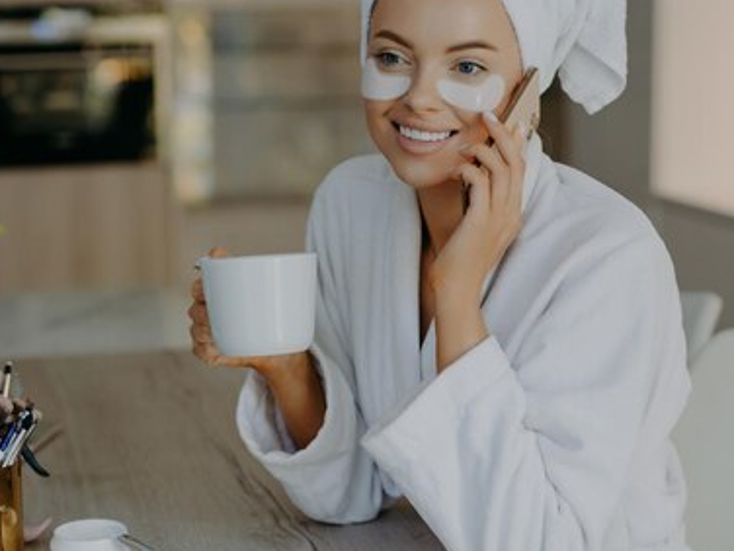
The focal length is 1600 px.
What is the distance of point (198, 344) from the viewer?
4.64ft

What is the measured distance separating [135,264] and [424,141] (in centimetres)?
342

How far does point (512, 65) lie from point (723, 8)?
8.30 feet

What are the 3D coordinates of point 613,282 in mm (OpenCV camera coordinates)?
(208, 6, 1358)

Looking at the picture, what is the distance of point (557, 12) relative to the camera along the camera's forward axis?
1.41 metres

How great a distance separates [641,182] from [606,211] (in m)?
2.59

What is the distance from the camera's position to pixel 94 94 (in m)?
4.68

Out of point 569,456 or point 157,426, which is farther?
point 157,426

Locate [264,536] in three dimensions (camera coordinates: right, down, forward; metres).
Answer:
(-0.10, 0.25, 1.52)

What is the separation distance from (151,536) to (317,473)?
17 cm

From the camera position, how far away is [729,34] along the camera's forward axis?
3801 millimetres

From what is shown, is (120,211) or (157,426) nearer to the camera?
(157,426)

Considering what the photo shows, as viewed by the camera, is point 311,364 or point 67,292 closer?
point 311,364

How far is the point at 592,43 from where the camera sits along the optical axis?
4.82 ft

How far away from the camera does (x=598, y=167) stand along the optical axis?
13.9 ft

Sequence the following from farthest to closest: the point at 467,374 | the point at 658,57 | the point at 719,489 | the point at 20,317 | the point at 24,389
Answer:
1. the point at 658,57
2. the point at 20,317
3. the point at 24,389
4. the point at 719,489
5. the point at 467,374

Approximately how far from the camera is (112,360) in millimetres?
2397

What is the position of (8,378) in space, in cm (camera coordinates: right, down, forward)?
(-33, 9, 145)

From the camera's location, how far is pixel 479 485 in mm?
1319

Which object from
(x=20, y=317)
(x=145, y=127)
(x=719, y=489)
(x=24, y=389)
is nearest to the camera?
(x=719, y=489)

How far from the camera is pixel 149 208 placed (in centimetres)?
472

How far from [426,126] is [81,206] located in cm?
340

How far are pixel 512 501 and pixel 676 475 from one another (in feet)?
0.94
